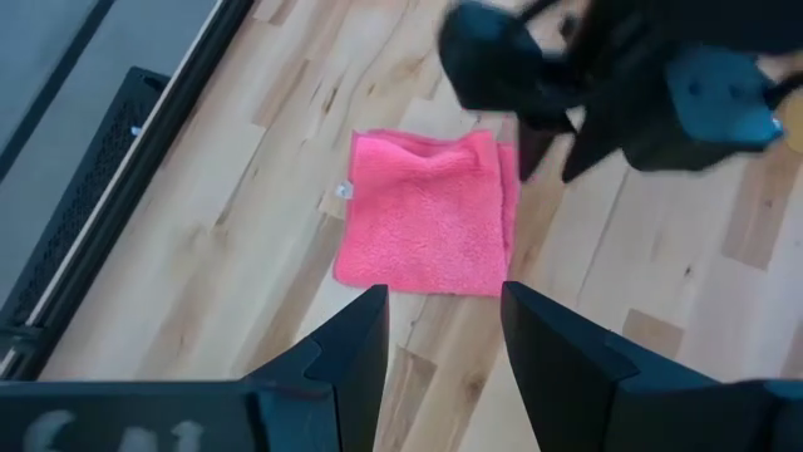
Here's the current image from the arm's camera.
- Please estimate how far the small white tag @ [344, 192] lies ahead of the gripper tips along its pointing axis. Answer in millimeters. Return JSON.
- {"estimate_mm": 295}
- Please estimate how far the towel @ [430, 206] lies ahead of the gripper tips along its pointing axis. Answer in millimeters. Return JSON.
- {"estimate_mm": 263}
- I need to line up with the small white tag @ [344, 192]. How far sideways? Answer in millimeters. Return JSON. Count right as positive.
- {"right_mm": -72}
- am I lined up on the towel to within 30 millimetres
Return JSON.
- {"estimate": false}
